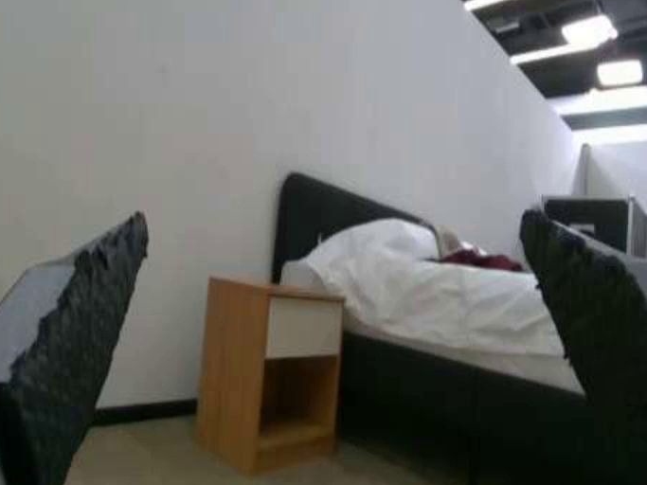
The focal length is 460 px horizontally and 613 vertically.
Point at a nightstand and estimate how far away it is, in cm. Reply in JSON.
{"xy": [271, 337], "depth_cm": 138.0}
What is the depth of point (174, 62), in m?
1.65
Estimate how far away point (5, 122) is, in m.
1.30
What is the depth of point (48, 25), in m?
1.37
